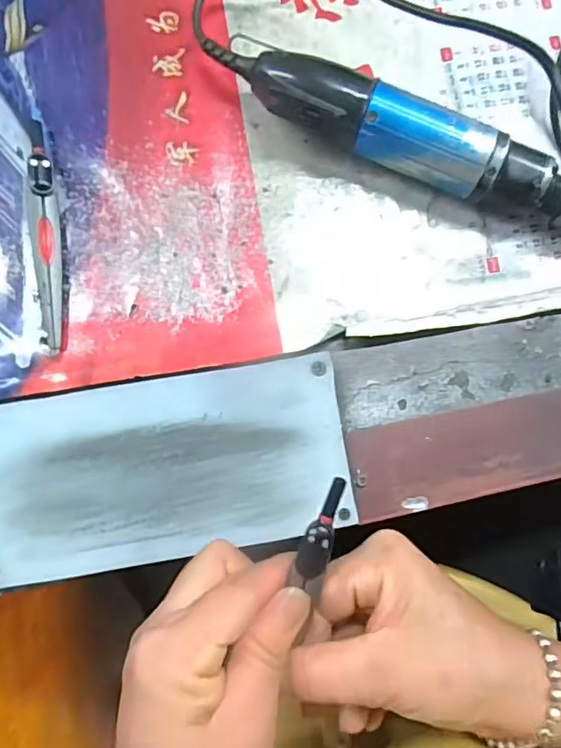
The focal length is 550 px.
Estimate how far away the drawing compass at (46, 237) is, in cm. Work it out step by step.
Edge pixels: (30, 123), (59, 353)
Physical span ≈ 12.7 cm
Span in pixels = √((59 - 30)² + (353 - 123)²) = 232 px
Distance = focal length · physical span / span in pixels = 550 · 12.7 / 232 = 30.1 cm
